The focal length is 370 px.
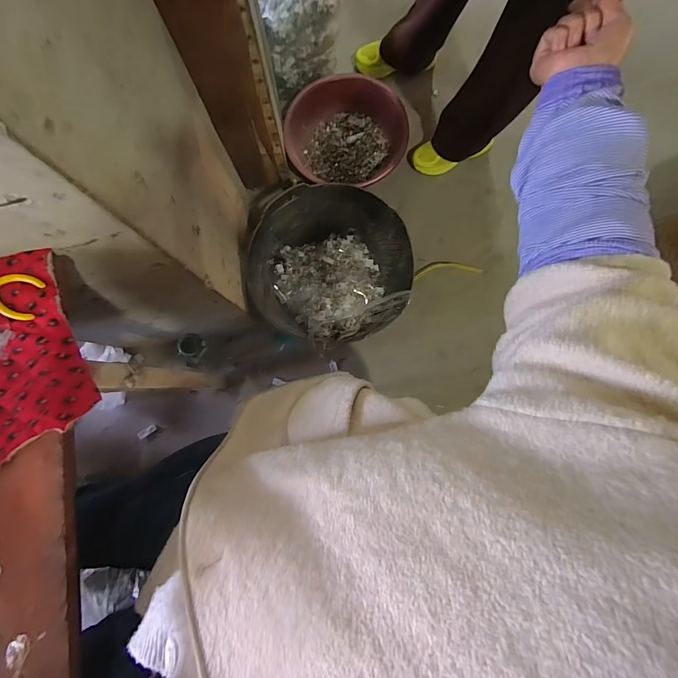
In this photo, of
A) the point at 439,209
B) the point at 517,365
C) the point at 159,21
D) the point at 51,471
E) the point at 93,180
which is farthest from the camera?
the point at 439,209

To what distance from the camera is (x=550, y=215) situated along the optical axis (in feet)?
1.200

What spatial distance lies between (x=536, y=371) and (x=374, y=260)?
2.858ft

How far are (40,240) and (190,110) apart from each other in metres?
0.435

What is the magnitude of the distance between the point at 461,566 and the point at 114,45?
633 millimetres

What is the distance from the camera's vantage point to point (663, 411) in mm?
214

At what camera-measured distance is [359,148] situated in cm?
118.7

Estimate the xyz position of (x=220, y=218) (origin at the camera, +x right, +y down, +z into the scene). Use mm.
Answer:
(-270, -270, 801)

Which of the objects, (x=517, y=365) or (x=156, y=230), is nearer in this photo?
(x=517, y=365)

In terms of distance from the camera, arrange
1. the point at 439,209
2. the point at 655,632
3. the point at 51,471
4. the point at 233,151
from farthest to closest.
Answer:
the point at 439,209 → the point at 233,151 → the point at 51,471 → the point at 655,632

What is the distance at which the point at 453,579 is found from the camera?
17.9 cm

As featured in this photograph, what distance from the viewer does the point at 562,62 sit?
1.288 feet

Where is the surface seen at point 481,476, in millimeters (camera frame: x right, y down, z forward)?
(77, 76, 212)

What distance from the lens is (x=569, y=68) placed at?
1.268 ft

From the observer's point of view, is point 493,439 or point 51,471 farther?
point 51,471

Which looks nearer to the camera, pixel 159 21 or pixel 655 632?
pixel 655 632

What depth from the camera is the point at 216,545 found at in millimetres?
265

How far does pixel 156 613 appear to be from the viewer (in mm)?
343

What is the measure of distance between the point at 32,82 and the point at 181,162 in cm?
34.1

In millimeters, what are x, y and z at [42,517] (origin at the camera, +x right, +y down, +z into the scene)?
(-331, 198, 384)

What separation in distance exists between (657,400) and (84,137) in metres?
0.492

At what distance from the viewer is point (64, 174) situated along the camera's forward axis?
29.8cm

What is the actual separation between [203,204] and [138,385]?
1.172 feet
